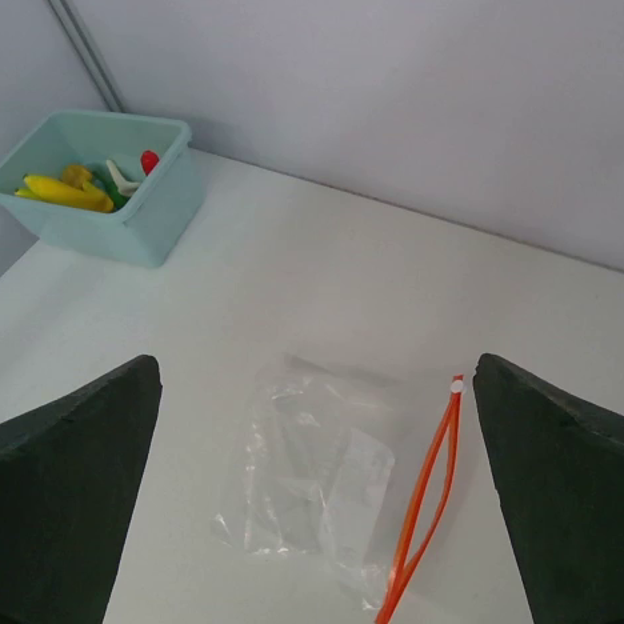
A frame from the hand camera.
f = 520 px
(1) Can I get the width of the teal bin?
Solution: 31.5 cm
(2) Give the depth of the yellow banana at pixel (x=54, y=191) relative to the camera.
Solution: 77.1 cm
